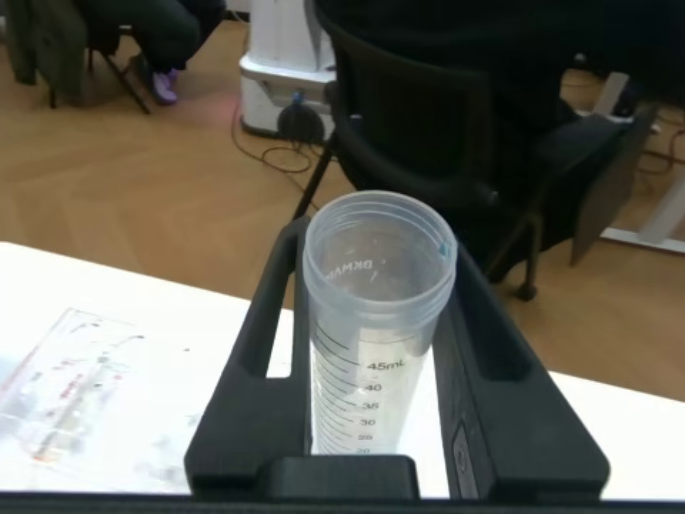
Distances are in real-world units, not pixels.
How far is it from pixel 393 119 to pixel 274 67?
1083mm

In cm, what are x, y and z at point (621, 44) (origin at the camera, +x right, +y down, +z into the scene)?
(37.3, -28.4, 62.7)

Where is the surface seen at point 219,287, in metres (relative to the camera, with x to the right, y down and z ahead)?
(-0.365, 0.090, 1.348)

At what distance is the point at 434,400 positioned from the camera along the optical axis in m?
0.37

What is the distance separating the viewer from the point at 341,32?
774 mm

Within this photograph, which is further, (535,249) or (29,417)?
(535,249)

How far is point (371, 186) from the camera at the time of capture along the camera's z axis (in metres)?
1.03

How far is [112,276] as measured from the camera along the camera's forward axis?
1.410 feet

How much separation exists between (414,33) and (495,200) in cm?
32.9

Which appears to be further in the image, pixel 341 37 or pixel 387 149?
pixel 387 149

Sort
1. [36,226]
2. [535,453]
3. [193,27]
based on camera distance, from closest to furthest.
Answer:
[535,453], [36,226], [193,27]

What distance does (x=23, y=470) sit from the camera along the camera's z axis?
11.87 inches

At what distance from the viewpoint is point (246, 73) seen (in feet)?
5.92

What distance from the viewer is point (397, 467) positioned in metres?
0.07

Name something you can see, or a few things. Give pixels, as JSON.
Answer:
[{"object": "clear graduated test tube", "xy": [374, 343]}]

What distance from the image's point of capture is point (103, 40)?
197.5 cm

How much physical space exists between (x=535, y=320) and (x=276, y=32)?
4.507 feet

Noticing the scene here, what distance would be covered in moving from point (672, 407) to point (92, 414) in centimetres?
45.2
